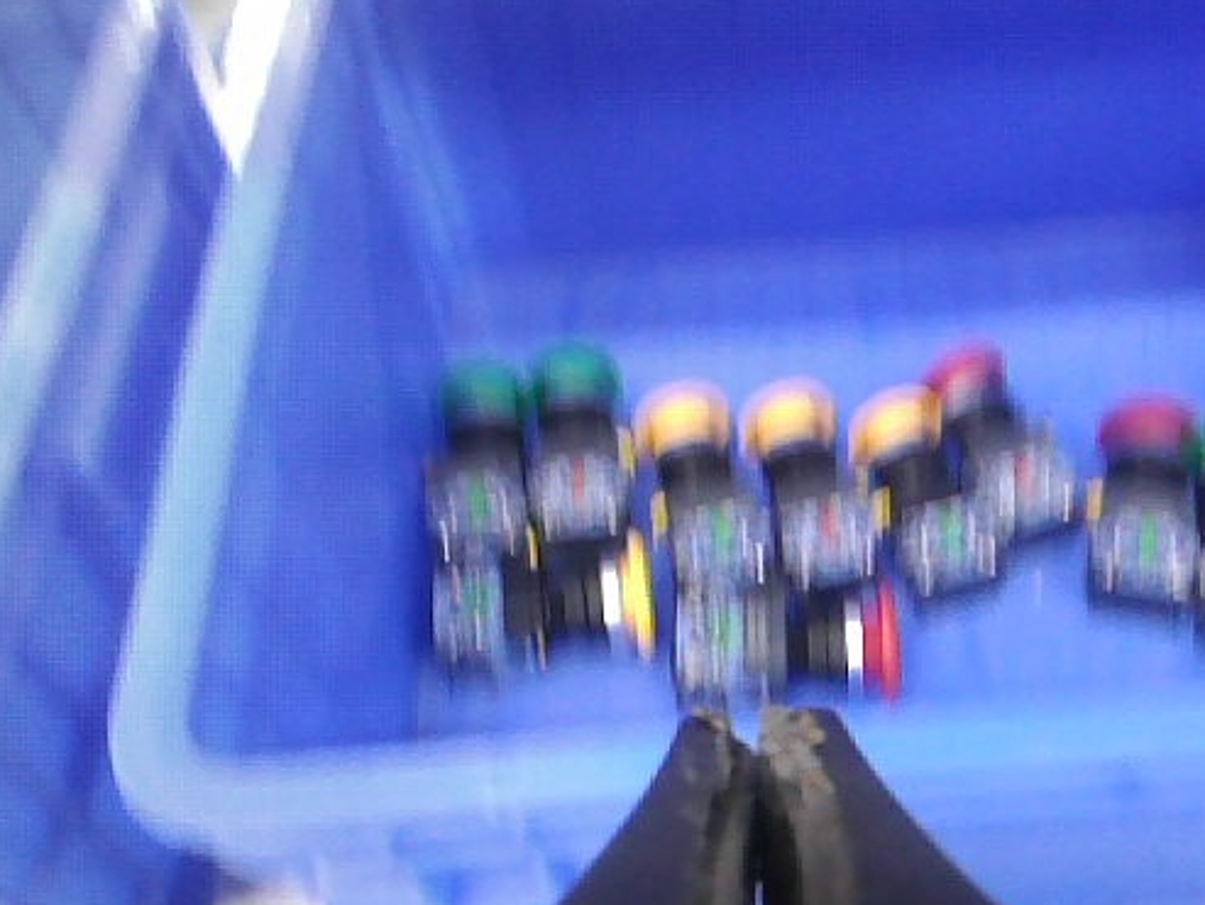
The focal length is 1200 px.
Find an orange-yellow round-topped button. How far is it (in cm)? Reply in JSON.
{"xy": [790, 409], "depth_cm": 45.6}
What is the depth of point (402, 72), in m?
0.445
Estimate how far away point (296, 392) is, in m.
0.334
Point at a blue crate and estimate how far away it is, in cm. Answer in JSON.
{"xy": [1150, 189], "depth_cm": 52.6}
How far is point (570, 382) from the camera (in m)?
0.464
